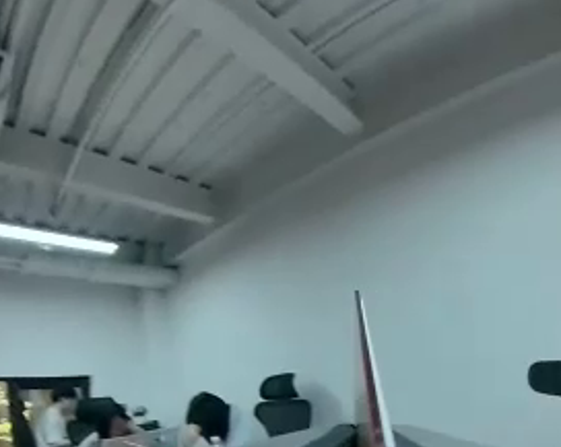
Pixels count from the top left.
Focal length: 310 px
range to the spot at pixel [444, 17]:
1.485 m
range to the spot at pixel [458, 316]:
1.359 m
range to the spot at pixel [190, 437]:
1.334 m
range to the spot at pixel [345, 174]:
2.128 m
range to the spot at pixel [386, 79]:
1.918 m
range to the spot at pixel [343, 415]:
1.697 m
